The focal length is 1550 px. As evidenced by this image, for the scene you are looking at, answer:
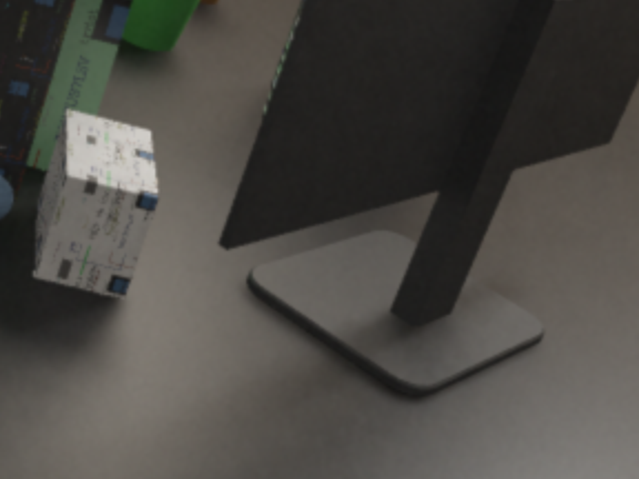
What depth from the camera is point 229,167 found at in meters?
1.36

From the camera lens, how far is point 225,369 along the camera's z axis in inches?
41.20

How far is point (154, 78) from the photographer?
1492 mm

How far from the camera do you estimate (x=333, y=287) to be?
1.19 meters

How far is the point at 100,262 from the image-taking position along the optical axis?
1.07m

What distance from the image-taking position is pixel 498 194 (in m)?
1.17

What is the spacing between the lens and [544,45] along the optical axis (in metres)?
1.10

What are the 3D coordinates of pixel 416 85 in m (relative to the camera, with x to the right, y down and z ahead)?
(0.064, -0.102, 1.031)

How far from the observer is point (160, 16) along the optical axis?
5.055 ft

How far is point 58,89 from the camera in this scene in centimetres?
119.3

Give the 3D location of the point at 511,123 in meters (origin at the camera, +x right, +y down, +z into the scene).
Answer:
(0.137, -0.084, 1.124)
